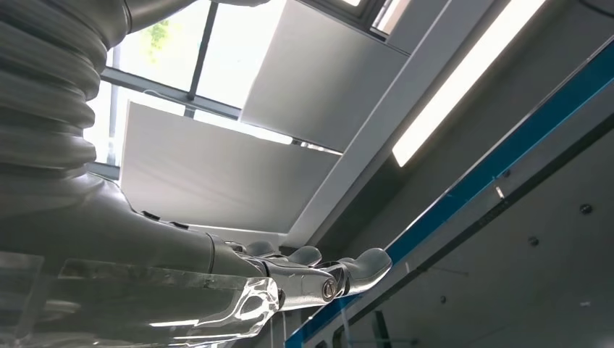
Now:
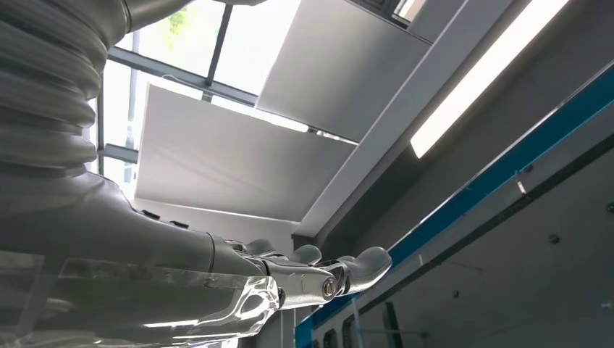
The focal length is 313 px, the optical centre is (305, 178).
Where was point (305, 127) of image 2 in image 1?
[289, 140]
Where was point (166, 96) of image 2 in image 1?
[147, 112]
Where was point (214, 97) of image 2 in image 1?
[197, 111]
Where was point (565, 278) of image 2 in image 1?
[545, 279]
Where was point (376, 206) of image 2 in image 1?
[362, 215]
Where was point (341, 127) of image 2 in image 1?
[325, 137]
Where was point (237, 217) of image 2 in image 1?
[223, 231]
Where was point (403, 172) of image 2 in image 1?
[387, 181]
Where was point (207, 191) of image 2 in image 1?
[192, 206]
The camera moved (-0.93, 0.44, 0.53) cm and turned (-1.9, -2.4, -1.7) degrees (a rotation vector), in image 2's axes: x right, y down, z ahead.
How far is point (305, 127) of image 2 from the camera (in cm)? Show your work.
Same point in image 1: (289, 140)
Lens distortion: small
Without the rotation = (289, 140) rotated by (1.9, 2.4, 1.7) degrees = (303, 129)
Disparity in x = 303 − 305 = -2 px, too small to triangulate
Depth ≈ 203.9 cm
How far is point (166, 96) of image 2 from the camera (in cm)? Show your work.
Same point in image 1: (147, 112)
Lens distortion: small
Without the rotation = (147, 112) rotated by (1.9, 2.4, 1.7) degrees = (164, 98)
Disparity in x = 164 − 166 = -2 px, too small to triangulate
Depth ≈ 178.5 cm
